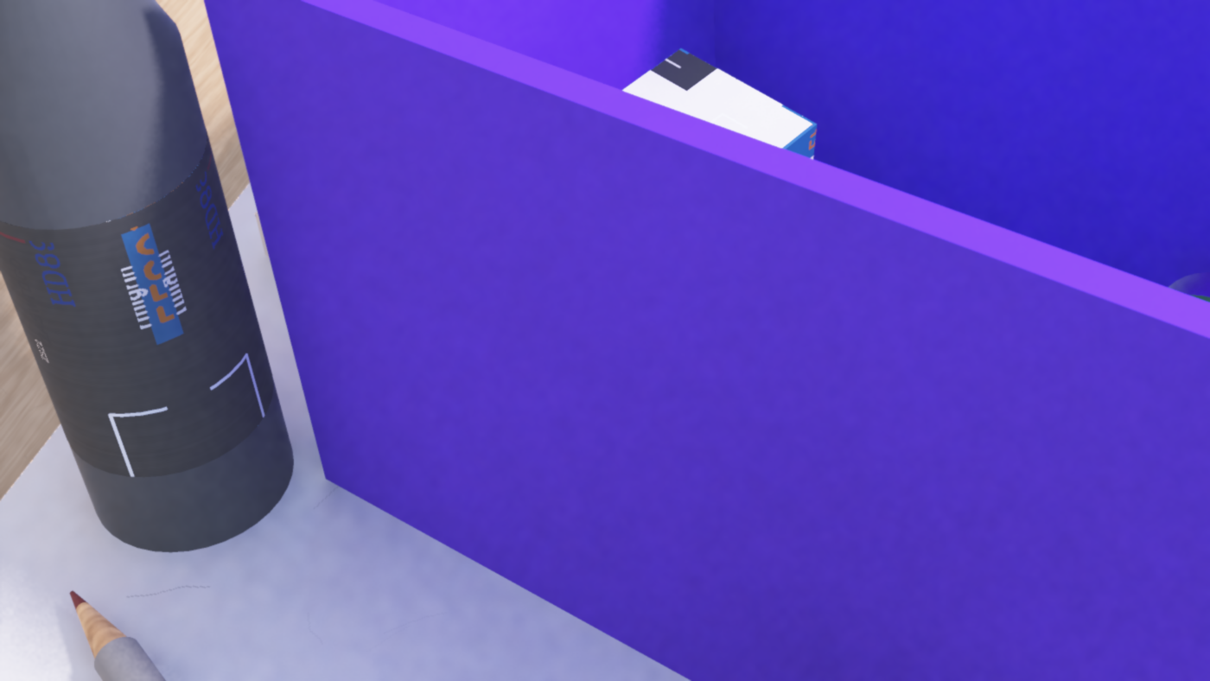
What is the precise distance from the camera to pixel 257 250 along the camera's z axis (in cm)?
75.1

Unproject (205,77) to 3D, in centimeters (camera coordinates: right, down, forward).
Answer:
(-28.4, -18.7, 121.5)

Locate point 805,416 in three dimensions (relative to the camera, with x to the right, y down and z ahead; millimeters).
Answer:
(52, 20, 448)

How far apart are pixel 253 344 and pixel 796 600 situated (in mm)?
218

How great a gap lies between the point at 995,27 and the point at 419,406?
265 millimetres

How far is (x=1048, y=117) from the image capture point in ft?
2.157

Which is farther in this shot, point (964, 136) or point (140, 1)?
point (964, 136)

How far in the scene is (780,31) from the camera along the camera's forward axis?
0.715 meters

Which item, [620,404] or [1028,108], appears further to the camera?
[1028,108]

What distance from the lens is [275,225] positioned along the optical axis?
1.828 ft

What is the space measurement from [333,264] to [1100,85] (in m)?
0.293

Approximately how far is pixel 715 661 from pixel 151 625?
0.200m

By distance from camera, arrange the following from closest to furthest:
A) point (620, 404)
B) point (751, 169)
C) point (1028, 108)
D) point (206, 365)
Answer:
point (751, 169)
point (620, 404)
point (206, 365)
point (1028, 108)

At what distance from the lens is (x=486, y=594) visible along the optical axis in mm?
598

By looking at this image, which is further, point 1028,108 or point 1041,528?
point 1028,108

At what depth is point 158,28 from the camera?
51.8cm

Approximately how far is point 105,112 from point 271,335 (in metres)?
0.216

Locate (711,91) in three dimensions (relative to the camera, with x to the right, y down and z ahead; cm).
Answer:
(3.9, -9.1, 62.3)

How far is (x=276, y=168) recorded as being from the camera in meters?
0.536

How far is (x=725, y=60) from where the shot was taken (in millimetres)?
744

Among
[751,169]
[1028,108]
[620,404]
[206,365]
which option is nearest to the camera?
[751,169]

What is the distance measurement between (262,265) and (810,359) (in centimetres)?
37.1

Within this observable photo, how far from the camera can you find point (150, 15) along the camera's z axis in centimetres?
51.6
